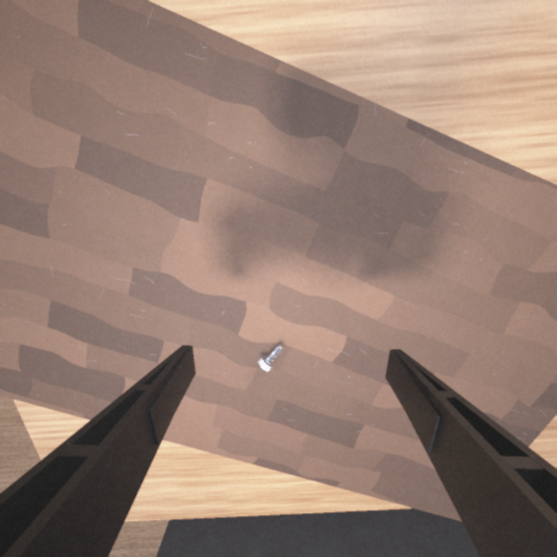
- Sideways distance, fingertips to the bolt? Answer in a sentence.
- That's 16 millimetres left.
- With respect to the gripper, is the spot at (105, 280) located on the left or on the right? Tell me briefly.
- Left.
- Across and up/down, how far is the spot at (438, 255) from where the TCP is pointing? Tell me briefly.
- Just 121 millimetres right and 28 millimetres up.
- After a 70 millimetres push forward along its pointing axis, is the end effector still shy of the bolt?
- Yes.
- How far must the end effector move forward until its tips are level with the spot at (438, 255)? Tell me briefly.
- Estimated 100 millimetres.
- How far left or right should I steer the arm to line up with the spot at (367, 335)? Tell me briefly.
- 72 millimetres right.
